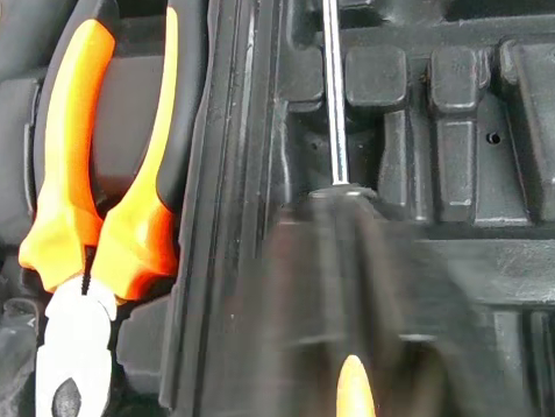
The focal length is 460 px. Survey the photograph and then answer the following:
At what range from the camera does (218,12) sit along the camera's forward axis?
0.135 m

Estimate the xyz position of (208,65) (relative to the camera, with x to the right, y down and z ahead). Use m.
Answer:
(-0.020, -0.041, 0.130)

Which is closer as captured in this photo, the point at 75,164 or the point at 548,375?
the point at 548,375

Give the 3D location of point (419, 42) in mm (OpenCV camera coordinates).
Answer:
(45, -53, 141)

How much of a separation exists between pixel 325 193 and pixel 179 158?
48 millimetres

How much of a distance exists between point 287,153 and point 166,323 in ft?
0.175

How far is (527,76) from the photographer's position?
11.5cm

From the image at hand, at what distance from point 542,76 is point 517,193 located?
0.032 meters

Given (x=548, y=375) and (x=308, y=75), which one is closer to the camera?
(x=548, y=375)

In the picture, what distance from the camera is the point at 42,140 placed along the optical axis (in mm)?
138

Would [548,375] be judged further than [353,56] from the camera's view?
No

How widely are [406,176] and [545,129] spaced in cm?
3.6

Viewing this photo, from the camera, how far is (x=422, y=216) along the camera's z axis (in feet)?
0.386

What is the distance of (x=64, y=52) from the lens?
0.147m

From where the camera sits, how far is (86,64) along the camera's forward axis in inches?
5.77

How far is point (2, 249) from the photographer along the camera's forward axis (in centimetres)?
13.8

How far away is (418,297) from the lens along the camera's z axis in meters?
0.065

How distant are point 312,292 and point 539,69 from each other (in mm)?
93

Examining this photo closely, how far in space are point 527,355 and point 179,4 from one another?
13.9 cm

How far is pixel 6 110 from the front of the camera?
0.146 meters

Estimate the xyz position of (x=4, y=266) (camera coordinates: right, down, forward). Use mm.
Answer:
(-81, 17, 140)
